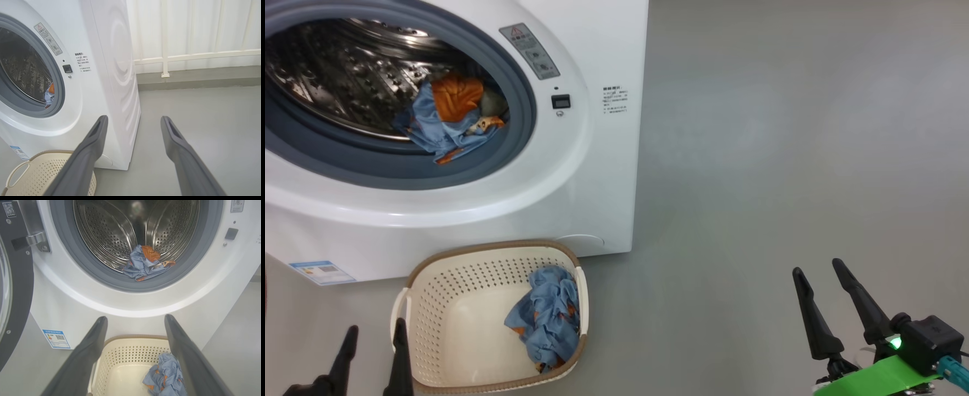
How far away does the washing machine door at pixel x=18, y=290 sit from the point where this was shot?
Answer:
From where the picture was taken, the washing machine door at pixel x=18, y=290 is about 0.255 m away.
Where along the depth axis is the point at x=27, y=252, counting from the camera?
Answer:
Seen from the camera, the point at x=27, y=252 lies at a depth of 0.263 m.
Please verify whether the lens is less than 0.8 m from the point at x=51, y=335. Write 1 for yes and 0 for no.
Answer:
1
Looking at this photo, is the point at x=154, y=277 farther from the camera than the point at x=18, y=324? Write 1 for yes and 0 for no.
Answer:
1
Along the viewing direction, how far away is the point at x=63, y=347?
Answer:
Relative to the camera, the point at x=63, y=347 sits at a depth of 0.512 m.
how far the washing machine door at pixel x=18, y=290 from the point at x=214, y=304
Answer:
Going straight from the washing machine door at pixel x=18, y=290 to the point at x=214, y=304 covers 0.470 m.
how about the point at x=214, y=304, is it farther than 0.8 m from the camera
Write 1 for yes and 0 for no.
Answer:
0
How far does the point at x=188, y=288 lie from the point of view of this shot?
Answer:
The camera is separated from the point at x=188, y=288 by 0.361 m.
